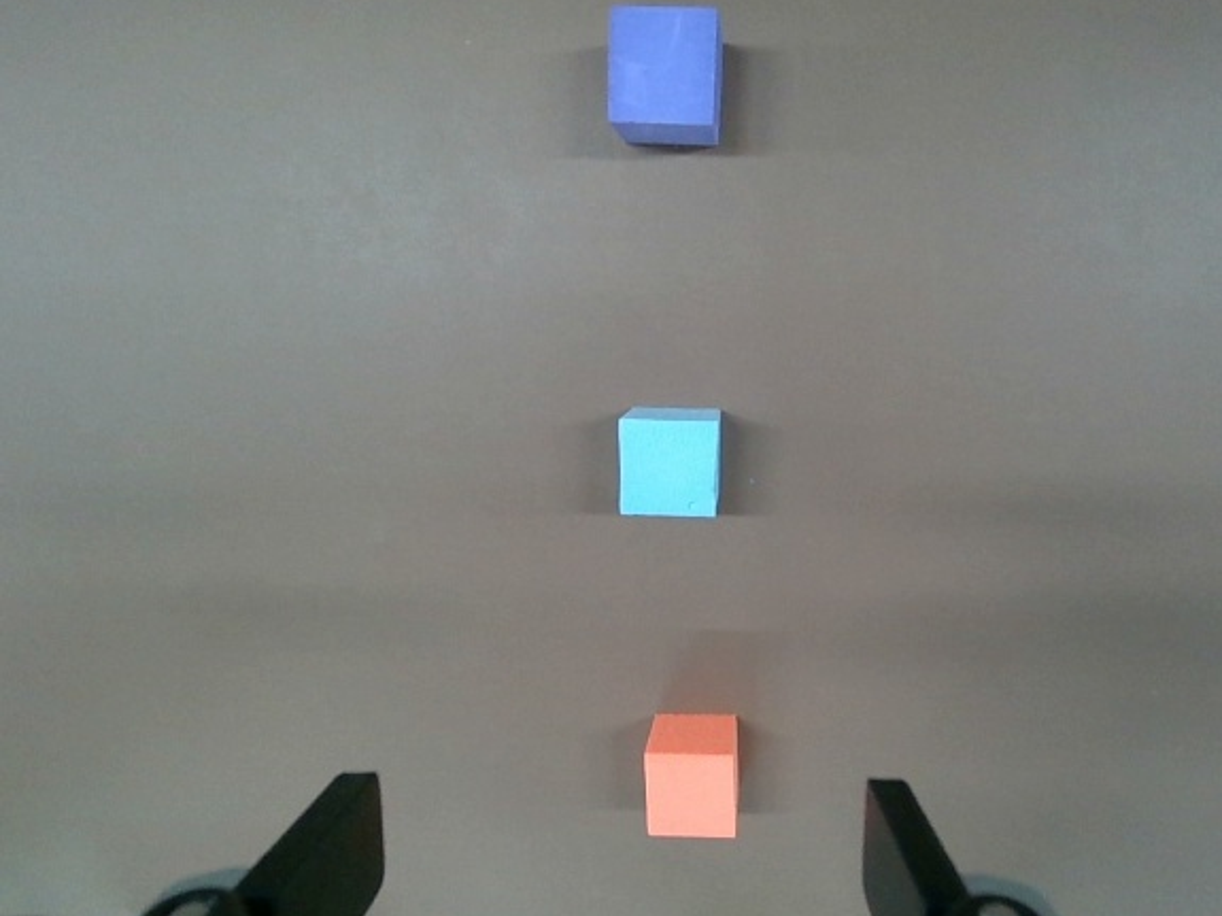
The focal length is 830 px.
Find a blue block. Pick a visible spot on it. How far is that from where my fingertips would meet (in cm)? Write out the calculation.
Where the fingertips would meet: at (631, 797), depth ≈ 16.4 cm
Blue block: at (664, 47), depth ≈ 45.0 cm
Forward = object depth − fingertip depth = 45.0 − 16.4 = 28.6 cm
Right of the fingertips ≈ -0.1 cm
Down from the fingertips ≈ -30.8 cm
Straight-line distance = √(forward² + right² + down²) = √(28.6² + (-0.1)² + (-30.8)²) = 42.0 cm
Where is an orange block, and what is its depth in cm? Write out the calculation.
Pixel: (691, 749)
Edges: (690, 715), (690, 836)
Span in the image = 836 − 715 = 121 px
Physical span ≈ 8.2 cm
Depth = focal length × physical span / span in the image = 830 × 8.2 / 121 = 56.2 cm
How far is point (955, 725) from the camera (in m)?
0.589
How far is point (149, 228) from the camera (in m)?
0.557
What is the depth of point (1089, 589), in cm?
55.8
